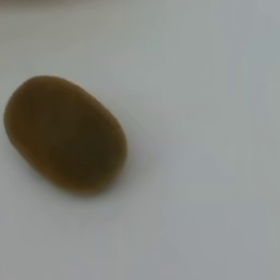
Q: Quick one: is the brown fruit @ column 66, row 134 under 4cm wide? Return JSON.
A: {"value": false}
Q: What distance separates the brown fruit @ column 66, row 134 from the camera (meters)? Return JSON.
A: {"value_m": 0.425}
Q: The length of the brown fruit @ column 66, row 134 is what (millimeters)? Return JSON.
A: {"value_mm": 82}
